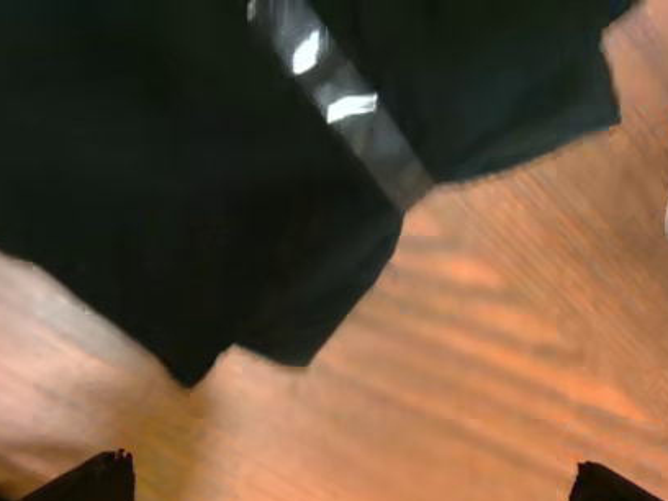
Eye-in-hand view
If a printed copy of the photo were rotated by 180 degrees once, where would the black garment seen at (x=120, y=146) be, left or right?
right
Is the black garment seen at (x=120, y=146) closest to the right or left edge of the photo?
left
